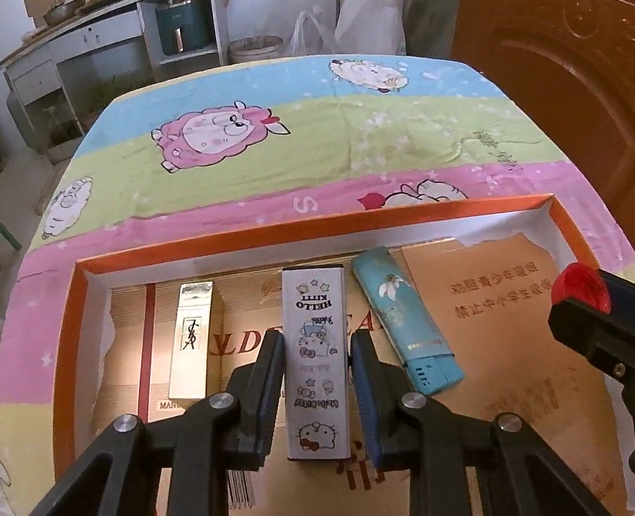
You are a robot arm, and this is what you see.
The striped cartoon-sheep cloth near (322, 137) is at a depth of 26 cm.
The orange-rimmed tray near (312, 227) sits 16 cm from the camera.
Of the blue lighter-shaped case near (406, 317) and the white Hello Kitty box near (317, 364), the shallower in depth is the white Hello Kitty box.
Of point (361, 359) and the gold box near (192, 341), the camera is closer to point (361, 359).
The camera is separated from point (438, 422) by 7 cm.
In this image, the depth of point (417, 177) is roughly 23 cm.
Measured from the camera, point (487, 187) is 22 cm away.
